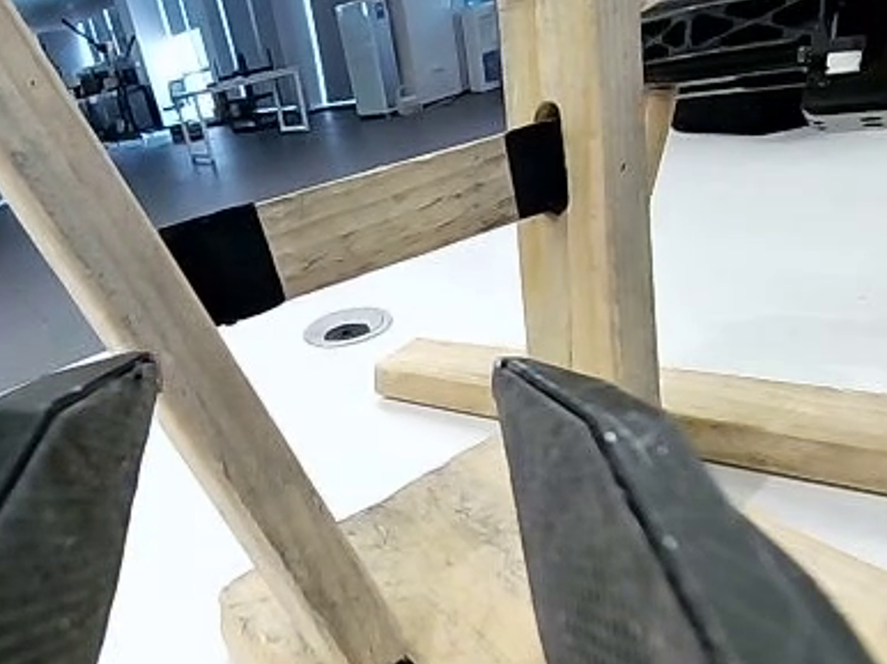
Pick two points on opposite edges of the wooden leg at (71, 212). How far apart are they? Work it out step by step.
Physical span ~ 2.1 cm
Edges: (32, 237), (122, 181)
Apparent span = sqrt((122 - 32)**2 + (237 - 181)**2) = 106 px
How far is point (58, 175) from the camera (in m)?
0.132
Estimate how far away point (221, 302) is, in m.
0.157
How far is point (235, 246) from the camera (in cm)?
15.7
